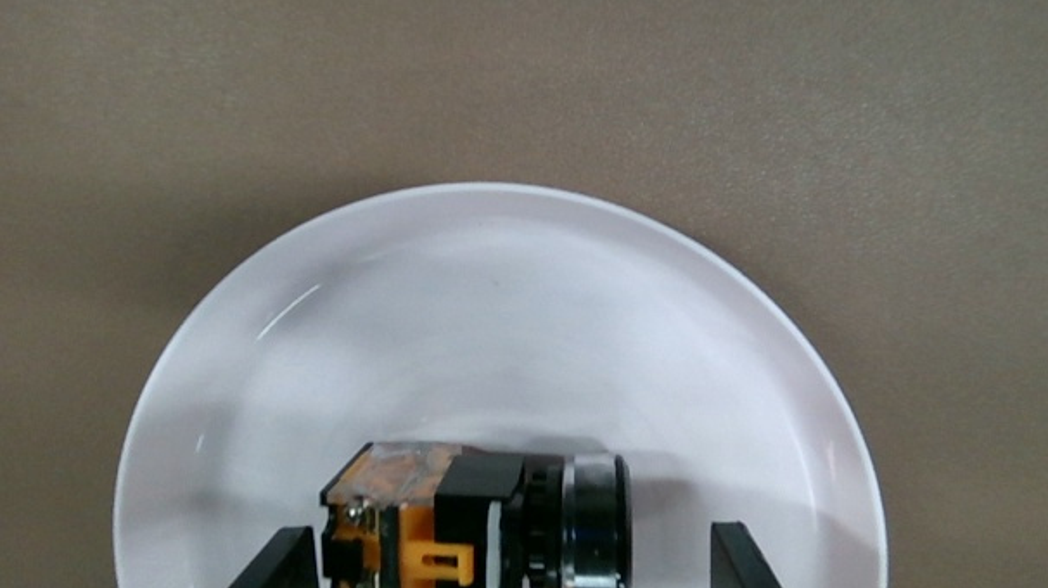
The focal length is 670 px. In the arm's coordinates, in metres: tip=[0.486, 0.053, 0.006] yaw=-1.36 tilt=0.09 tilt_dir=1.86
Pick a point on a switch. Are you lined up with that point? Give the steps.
Switch: at (467, 542)
Where the gripper would land: (513, 536)
Error right in the picture ≈ -0.005 m
Error up in the picture ≈ 0.013 m
Picture right, in the arm's axes = (cos(yaw), sin(yaw)) = (cos(-1.36), sin(-1.36)) = (0.209, -0.978)
Picture up, in the arm's axes = (-sin(yaw), cos(yaw)) = (0.978, 0.209)
Move = error right × picture right + error up × picture up = -0.005 × (0.209, -0.978) + 0.013 × (0.978, 0.209) = (0.012, 0.008) m
New position = tip + move = (0.486, 0.053) + (0.012, 0.008) = (0.498, 0.061) m
Distance to move = √(0.012² + 0.008²) = 0.014 m
Lined up (within 0.02 m)? 0.014 < 0.02, so yes
